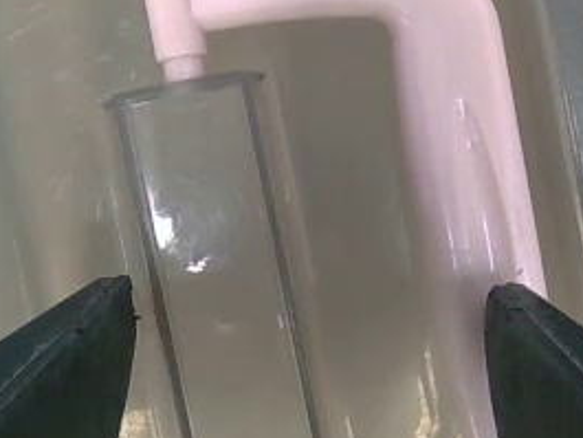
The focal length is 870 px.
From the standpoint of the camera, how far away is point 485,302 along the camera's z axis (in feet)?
0.453

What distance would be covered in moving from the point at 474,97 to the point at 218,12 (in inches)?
1.70

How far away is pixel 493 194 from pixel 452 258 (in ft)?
0.040

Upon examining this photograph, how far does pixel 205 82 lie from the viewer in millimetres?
137

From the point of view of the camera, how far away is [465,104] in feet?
0.454

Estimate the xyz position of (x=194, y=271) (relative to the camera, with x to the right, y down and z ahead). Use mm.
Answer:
(-15, 8, 136)

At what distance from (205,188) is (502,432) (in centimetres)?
6.1

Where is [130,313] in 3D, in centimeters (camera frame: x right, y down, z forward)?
(-2.7, 1.6, 15.0)

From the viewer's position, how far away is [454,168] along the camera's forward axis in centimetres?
13.8

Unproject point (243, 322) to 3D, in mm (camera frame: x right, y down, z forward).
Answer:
(-7, 16, 137)

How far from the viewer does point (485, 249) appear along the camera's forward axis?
0.137 meters

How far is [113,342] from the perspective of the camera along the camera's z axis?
0.456 feet

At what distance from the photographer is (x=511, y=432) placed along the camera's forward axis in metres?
0.129

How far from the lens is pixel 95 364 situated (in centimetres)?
12.9

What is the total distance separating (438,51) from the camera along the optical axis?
139mm
